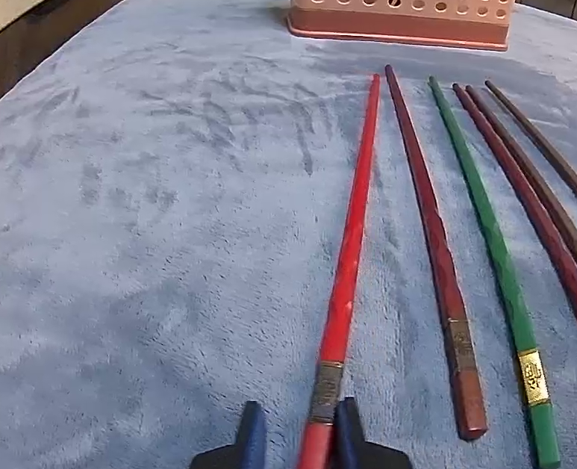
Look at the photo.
Which is nearer to us in this shot, the surface at column 539, row 378 or the surface at column 4, row 219?
Answer:
The surface at column 539, row 378
The surface at column 400, row 198 and the surface at column 539, row 378: distance?
Answer:
3.7 in
Depth reading at the surface at column 337, row 345?
Answer:
5.3 in
How far is the surface at column 427, row 224 from where the picture was taken?
Answer:
6.9 in
What's the depth to the surface at column 63, row 275?
Answer:
6.2 in
Estimate how far the surface at column 63, row 275 lies from the surface at column 337, row 345 in the physical scene.
Answer:
4.1 in
